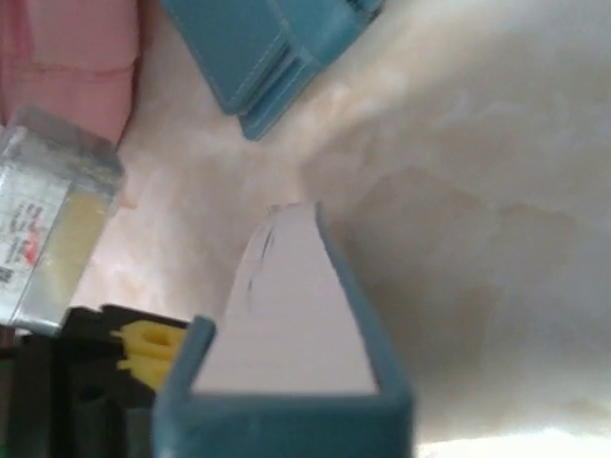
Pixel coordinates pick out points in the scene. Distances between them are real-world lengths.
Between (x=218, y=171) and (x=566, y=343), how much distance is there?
142 millimetres

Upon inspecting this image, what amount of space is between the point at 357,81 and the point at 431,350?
0.082 metres

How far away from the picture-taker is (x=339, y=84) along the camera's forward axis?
0.170 metres

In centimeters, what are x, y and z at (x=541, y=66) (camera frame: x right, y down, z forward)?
(5.4, -3.7, 12.8)

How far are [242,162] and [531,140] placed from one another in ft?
0.356

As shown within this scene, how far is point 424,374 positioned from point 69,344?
0.103 meters

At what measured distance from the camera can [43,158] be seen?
0.345 ft

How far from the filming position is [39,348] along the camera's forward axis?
0.143 meters

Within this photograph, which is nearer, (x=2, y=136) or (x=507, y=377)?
(x=2, y=136)

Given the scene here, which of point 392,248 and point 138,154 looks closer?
point 392,248

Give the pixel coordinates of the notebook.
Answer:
[285,332]

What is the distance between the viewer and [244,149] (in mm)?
206

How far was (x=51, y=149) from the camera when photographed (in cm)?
10.6

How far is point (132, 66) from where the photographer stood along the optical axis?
0.244 m

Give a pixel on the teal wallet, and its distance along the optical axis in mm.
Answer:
(266, 3), 164 mm

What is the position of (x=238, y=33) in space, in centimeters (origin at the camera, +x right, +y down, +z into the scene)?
(-2.1, -6.2, 17.5)

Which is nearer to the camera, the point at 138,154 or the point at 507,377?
the point at 507,377

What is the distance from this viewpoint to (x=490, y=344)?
0.467 ft

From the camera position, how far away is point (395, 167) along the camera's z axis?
159 mm
